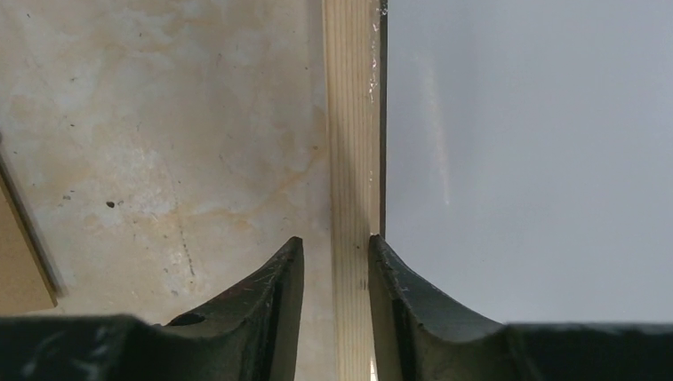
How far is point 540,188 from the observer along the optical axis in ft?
0.528

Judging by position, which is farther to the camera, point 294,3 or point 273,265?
point 294,3

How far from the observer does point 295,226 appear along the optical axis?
166mm

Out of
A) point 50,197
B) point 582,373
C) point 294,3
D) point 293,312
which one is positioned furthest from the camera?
point 50,197

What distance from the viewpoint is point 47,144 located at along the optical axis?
6.13 inches

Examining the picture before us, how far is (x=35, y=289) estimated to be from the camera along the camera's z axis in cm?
17.1

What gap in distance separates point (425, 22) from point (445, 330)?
116 mm

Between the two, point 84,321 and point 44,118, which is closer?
point 84,321

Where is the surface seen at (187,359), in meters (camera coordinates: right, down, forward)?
(-0.016, 0.018, 0.041)

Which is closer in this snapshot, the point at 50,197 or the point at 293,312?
the point at 293,312

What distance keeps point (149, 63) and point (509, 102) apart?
14.0cm

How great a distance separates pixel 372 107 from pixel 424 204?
0.157 feet

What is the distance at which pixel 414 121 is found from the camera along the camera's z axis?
0.501 ft

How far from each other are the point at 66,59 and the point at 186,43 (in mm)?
46

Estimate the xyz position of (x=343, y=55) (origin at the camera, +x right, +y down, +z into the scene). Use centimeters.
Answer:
(0.3, -4.7, 13.3)

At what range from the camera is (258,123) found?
0.154 m

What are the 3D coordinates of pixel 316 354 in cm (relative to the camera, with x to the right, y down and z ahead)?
(-0.9, 8.0, 18.6)

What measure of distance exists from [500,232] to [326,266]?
78mm

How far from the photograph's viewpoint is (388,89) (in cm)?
14.9

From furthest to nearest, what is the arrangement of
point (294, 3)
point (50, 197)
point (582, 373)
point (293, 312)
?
point (50, 197) → point (294, 3) → point (293, 312) → point (582, 373)

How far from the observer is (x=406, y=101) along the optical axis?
15.0cm

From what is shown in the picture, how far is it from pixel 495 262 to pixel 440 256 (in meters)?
0.026

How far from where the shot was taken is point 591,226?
0.548 ft
